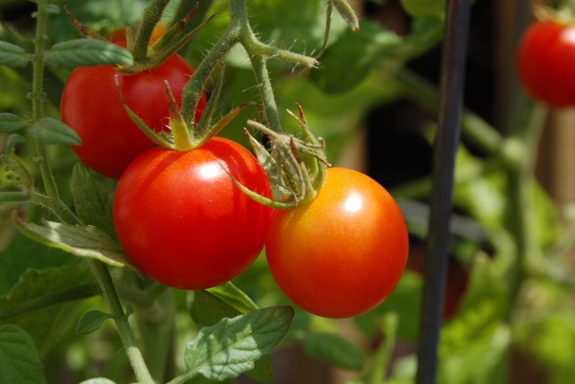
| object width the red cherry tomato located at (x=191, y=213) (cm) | 3.0 |
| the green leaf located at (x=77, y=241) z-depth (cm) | 22.7 |
